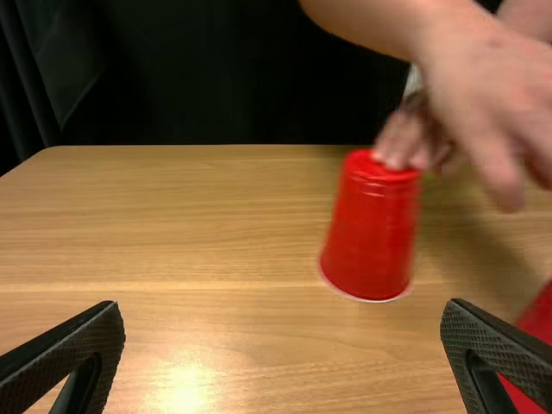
> How far does the camera sit from the surface at [39, 60]? (in metres) Digits only.
0.586
> Next: depth of the surface at [517, 235] minus depth of the surface at [416, 376]. (in metres) Digits only.
0.148
> Between the surface at [9, 295] and the surface at [27, 186], which is further from where the shot was taken?
surface at [27, 186]
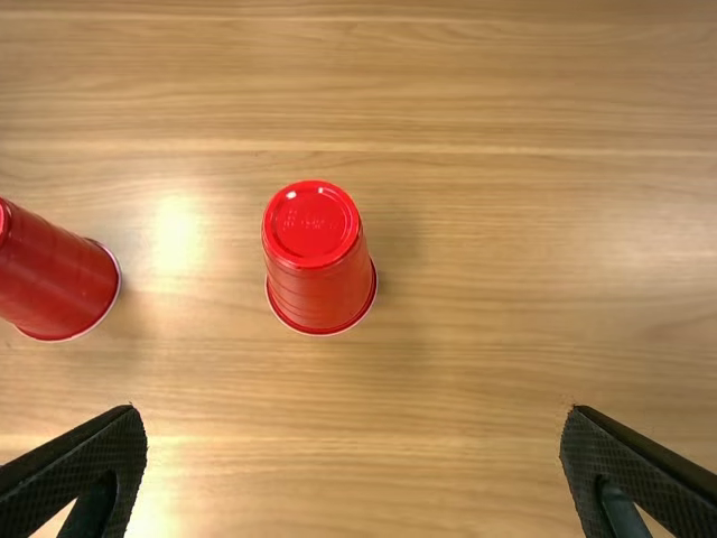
> How far does the camera sit from the surface at [122, 387]? (in metres) Digits only.
0.349
> Next: depth of the surface at [673, 205] minus depth of the surface at [421, 414]. (in metres) Digits only.
0.068
> Between the surface at [263, 147] and the surface at [597, 513], which is further from where the shot was taken?
surface at [263, 147]
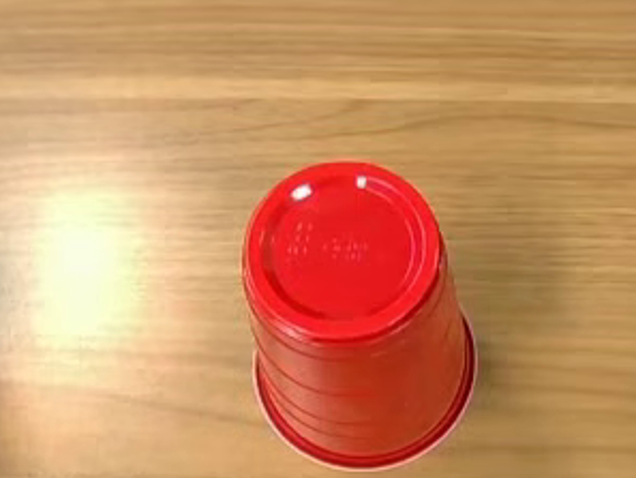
> How far does the camera sit from the surface at [429, 108]? (in metres) Digits only.
0.417
> Next: depth of the surface at [345, 71] minus depth of the surface at [73, 399]. (in metres) Digits only.
0.061
> Between the surface at [425, 361] and the surface at [583, 461], which is further from where the shot was taken?
surface at [583, 461]
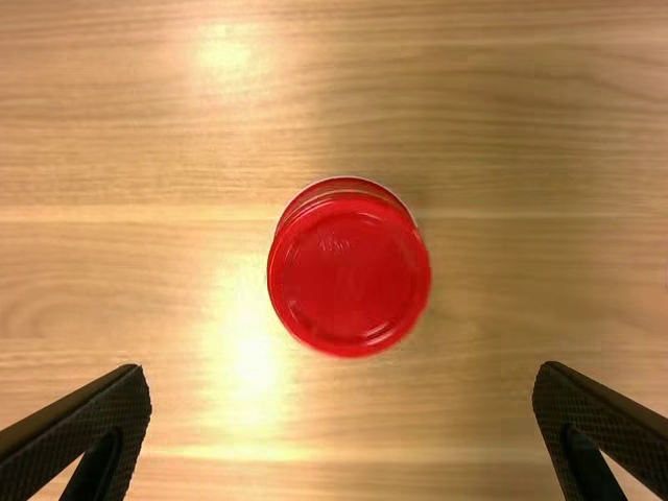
> How far does the camera sit from the surface at [420, 281]? (in metres) Digits only.
0.154
